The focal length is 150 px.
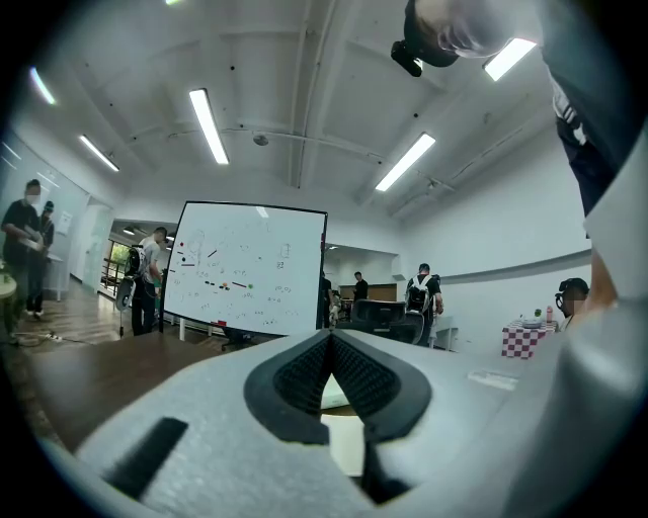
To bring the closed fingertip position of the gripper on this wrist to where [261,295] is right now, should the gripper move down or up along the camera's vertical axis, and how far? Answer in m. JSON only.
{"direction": "down", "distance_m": 0.200}

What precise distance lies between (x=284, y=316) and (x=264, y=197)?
2927 mm

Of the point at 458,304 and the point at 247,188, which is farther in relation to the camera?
the point at 247,188

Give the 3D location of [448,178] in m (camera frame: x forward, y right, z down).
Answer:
(2.099, 2.126, -1.378)

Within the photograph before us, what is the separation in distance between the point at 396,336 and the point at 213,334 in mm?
3031

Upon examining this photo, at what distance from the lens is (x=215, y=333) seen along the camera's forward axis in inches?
88.05

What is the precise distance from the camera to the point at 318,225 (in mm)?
1076

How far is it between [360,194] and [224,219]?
3261 millimetres

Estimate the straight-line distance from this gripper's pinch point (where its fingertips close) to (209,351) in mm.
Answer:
933

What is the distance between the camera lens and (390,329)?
78.6 cm

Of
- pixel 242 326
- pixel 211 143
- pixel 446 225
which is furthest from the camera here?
pixel 446 225

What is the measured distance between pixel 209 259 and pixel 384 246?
3427 mm

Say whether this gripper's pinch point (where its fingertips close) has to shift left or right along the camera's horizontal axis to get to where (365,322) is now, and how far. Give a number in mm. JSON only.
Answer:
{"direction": "right", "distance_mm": 213}

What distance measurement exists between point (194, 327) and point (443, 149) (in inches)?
208.72

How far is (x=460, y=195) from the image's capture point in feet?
7.070

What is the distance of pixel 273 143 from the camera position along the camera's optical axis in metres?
2.317

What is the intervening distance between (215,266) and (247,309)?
1.217 ft

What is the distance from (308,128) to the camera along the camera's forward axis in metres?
1.891

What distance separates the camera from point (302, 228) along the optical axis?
41.44 inches

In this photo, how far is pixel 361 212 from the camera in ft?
11.685

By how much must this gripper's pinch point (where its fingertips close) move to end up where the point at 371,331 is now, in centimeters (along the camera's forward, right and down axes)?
(68.5, 24.0, 37.0)

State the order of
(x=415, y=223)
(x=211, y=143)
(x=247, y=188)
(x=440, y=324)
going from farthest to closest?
(x=415, y=223)
(x=247, y=188)
(x=440, y=324)
(x=211, y=143)

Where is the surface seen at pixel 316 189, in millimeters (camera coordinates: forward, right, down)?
(3406, -252, -1575)

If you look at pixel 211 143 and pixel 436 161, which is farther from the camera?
pixel 436 161

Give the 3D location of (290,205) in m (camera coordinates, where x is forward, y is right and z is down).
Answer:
(3.184, -0.807, -1.109)

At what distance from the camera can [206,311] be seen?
0.836 m

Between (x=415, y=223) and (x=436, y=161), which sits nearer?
(x=436, y=161)
